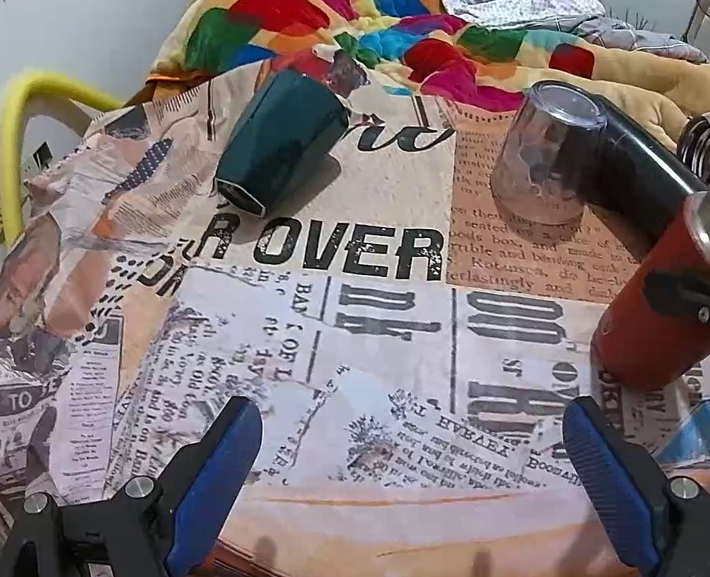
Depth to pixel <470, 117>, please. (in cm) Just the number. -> 49
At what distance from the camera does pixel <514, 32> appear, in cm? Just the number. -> 65
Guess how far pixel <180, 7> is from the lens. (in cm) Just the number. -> 145
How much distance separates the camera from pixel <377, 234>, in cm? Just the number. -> 27
